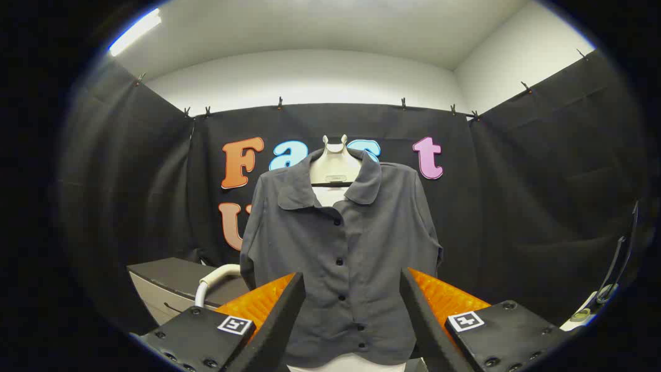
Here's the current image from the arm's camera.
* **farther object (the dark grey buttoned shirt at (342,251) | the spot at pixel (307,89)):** The spot at pixel (307,89)
